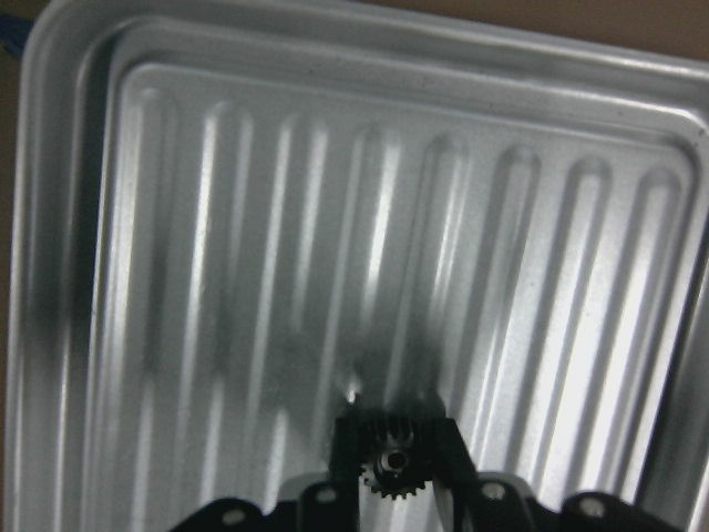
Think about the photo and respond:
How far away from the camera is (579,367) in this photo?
156mm

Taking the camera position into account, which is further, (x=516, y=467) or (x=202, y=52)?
(x=516, y=467)

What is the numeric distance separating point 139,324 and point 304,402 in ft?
0.18

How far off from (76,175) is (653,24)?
0.540 ft

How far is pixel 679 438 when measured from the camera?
16.0cm

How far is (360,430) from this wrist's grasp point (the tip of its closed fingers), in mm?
15

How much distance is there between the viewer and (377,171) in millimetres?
145

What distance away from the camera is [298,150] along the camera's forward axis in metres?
0.14

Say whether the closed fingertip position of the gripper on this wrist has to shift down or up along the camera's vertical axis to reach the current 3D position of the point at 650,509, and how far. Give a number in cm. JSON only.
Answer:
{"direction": "down", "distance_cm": 2.1}

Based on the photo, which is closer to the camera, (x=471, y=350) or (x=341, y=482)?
(x=341, y=482)

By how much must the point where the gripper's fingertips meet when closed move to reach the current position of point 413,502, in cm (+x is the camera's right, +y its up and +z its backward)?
(0.6, -1.7, -0.3)

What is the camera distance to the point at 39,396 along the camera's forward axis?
0.491 feet

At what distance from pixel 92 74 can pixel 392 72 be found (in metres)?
0.08

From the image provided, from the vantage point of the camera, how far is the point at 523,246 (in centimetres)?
15.0

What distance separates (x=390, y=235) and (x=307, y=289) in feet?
0.10

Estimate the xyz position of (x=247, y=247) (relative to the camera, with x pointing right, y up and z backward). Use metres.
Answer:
(-0.031, 0.005, -0.148)

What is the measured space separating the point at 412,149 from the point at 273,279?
0.179 ft

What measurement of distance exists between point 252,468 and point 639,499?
124 mm

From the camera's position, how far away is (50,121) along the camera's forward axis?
0.13 metres

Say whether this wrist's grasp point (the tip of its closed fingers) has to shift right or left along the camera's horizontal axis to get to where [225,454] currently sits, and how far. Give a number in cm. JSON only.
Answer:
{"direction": "left", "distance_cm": 5.2}

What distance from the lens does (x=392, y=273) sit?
0.15 meters

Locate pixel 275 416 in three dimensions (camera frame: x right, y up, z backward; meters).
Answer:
(-0.025, -0.046, -0.157)

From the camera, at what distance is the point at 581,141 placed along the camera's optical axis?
145mm

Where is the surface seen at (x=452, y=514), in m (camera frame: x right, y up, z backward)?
(0.023, -0.059, -0.122)
